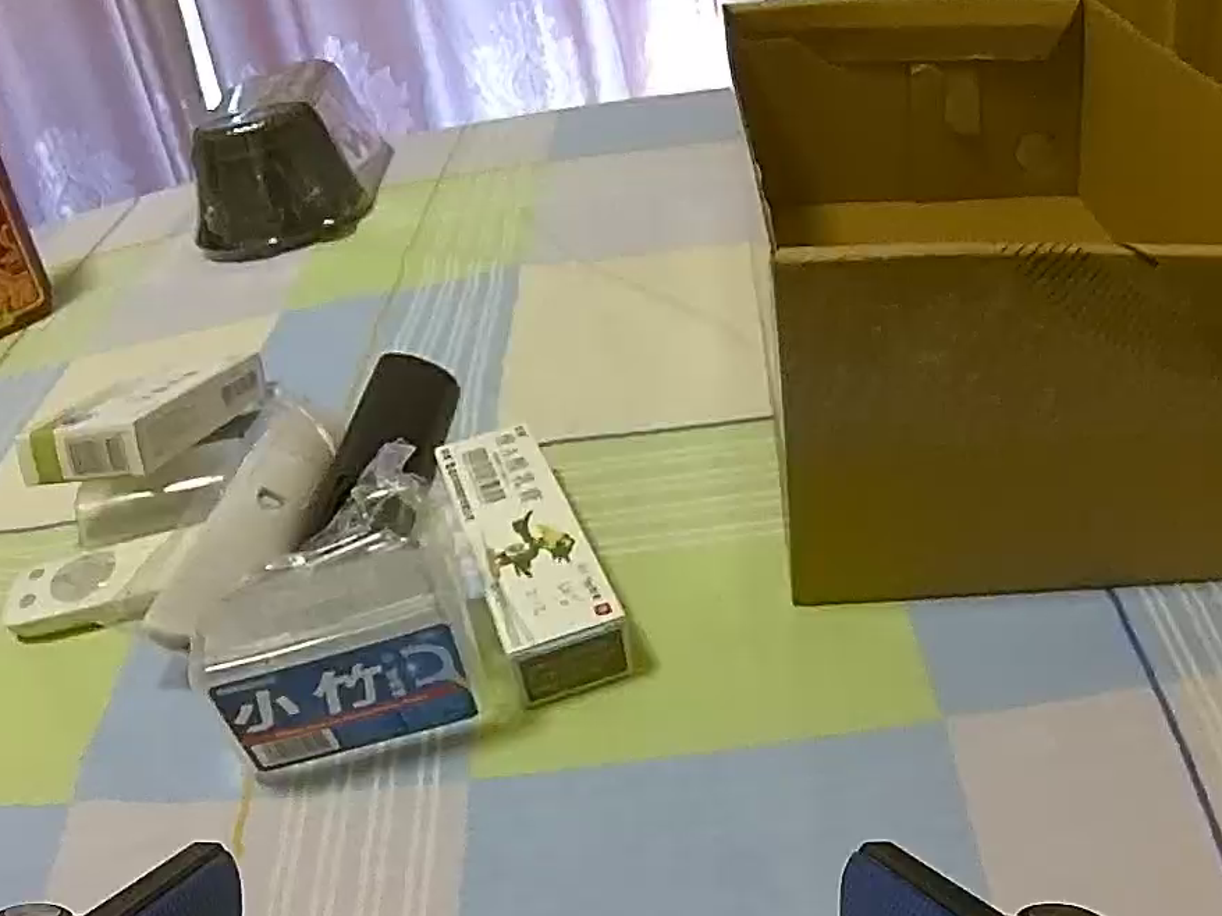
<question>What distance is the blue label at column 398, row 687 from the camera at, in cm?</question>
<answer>The camera is separated from the blue label at column 398, row 687 by 30.8 cm.</answer>
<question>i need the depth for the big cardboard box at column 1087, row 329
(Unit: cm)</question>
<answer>Relative to the camera, the big cardboard box at column 1087, row 329 sits at a depth of 25.4 cm.</answer>
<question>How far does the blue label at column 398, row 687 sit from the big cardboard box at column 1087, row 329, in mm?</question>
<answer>Straight-line distance, the big cardboard box at column 1087, row 329 to the blue label at column 398, row 687: 226 mm.</answer>
